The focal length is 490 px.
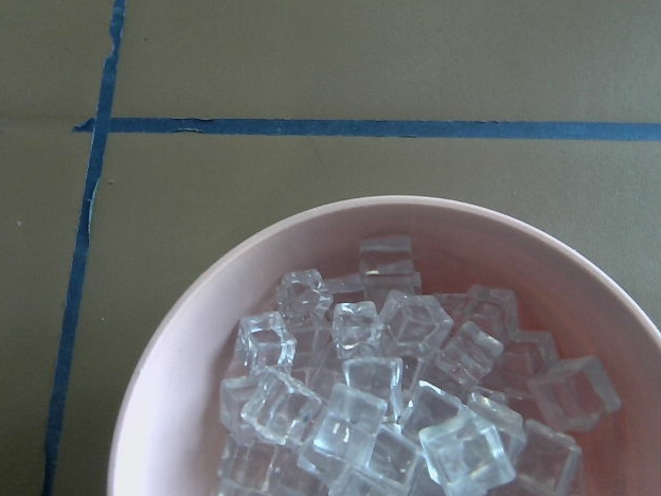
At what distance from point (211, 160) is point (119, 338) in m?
0.118

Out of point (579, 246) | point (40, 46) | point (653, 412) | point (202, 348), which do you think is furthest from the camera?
point (40, 46)

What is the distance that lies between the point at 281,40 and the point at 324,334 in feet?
0.618

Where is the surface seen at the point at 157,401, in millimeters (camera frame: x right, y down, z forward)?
(-68, 60, 191)

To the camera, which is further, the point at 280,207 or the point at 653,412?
the point at 280,207

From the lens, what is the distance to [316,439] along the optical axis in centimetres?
17.8

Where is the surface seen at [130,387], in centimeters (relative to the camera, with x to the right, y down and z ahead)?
(-7.3, 5.1, 17.8)

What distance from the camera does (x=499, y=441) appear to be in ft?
0.632

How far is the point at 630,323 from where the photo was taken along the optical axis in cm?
16.4

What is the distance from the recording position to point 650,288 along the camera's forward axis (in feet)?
0.834

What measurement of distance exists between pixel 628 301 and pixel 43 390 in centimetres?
30.2

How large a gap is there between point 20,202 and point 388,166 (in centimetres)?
23.1

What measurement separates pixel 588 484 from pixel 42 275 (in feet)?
1.009

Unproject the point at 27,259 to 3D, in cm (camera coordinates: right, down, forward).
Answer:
(-18.7, 0.7, 30.2)

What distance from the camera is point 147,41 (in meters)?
0.314

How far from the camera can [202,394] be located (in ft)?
0.720

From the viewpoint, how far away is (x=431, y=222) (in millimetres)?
187

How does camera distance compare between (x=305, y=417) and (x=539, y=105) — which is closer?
(x=305, y=417)

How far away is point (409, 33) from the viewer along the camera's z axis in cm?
29.2

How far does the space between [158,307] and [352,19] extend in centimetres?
20.8

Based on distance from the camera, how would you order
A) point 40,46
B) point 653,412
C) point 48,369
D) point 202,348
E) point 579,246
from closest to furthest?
point 653,412
point 202,348
point 579,246
point 48,369
point 40,46

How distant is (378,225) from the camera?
0.196 meters

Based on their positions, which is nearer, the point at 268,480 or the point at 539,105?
the point at 268,480
